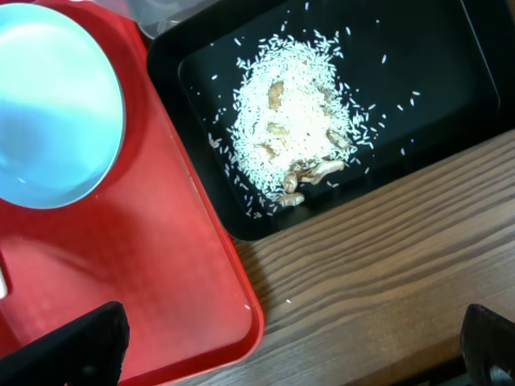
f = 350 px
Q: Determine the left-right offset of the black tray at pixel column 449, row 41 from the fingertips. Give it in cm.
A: 12.8 centimetres right.
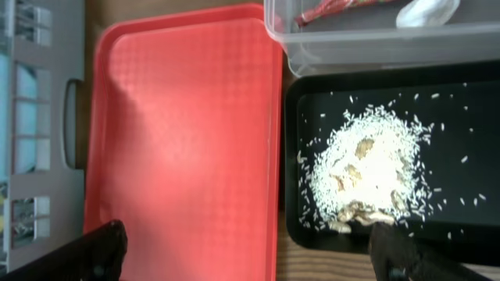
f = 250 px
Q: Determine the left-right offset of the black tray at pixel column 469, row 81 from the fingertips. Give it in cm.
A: 23.1 centimetres right.
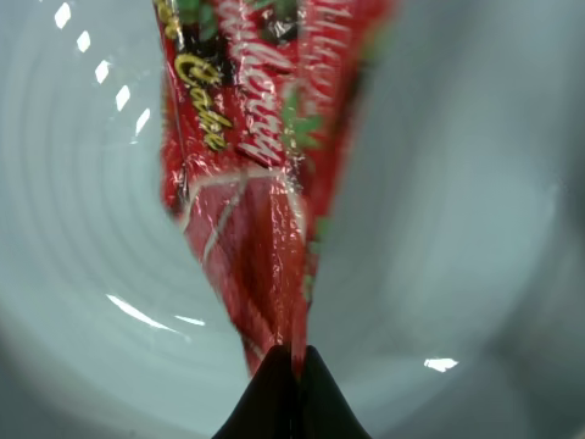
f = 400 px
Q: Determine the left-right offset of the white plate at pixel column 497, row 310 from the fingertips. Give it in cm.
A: 4.7 centimetres right.
